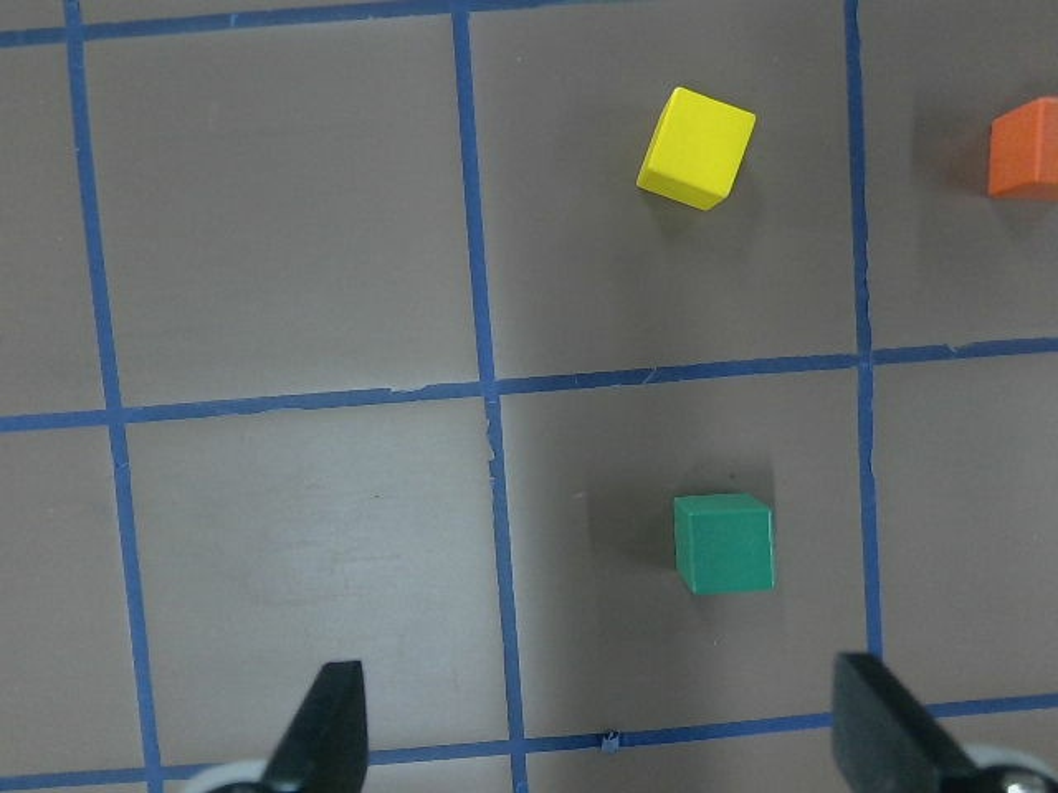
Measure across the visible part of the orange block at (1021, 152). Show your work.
Actual span ≈ 5.5 cm
Edge pixels: (1021, 104), (1021, 199)
Apparent span = 199 - 104 = 95 px
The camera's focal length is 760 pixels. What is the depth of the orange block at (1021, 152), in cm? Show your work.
Depth = focal length × actual span / apparent span = 760 × 5.5 / 95 = 44.0 cm
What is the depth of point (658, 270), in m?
0.48
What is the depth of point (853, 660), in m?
0.14
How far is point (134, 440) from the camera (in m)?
0.49
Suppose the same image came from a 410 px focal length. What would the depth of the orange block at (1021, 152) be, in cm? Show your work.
Depth = focal length × actual span / apparent span = 410 × 5.5 / 95 = 23.7 cm
